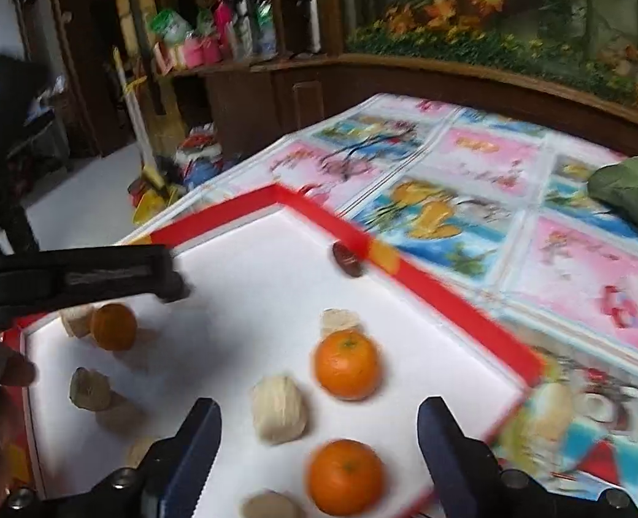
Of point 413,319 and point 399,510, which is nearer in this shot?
point 399,510

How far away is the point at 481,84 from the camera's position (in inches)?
40.13

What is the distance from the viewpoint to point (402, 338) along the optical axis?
8.29 inches

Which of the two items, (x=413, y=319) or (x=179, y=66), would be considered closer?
(x=413, y=319)

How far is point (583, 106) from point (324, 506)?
1.189 meters

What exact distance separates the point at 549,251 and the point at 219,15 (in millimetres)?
1897

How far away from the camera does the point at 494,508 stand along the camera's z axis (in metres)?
0.060

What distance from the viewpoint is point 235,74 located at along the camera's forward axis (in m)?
1.387

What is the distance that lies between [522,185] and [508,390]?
0.263m

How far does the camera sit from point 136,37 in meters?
1.703

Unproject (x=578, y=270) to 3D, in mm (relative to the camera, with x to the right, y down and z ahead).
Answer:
(204, 2, 247)

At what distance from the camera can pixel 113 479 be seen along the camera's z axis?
0.066 metres

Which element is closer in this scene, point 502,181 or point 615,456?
point 615,456

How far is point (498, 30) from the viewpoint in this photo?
955 millimetres

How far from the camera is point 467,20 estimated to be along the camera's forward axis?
0.971 m

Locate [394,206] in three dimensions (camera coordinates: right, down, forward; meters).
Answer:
(0.067, -0.047, 0.332)

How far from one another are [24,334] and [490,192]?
43.7cm

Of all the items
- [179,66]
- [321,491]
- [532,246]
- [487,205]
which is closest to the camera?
[321,491]

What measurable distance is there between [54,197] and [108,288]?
335.6cm

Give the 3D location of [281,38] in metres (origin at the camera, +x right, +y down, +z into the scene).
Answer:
(-0.148, -0.905, 1.345)

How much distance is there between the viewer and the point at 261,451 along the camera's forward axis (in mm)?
160

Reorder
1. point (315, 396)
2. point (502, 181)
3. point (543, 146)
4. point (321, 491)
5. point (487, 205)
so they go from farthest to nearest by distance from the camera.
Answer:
point (543, 146), point (502, 181), point (487, 205), point (315, 396), point (321, 491)

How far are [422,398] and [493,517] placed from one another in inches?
4.78
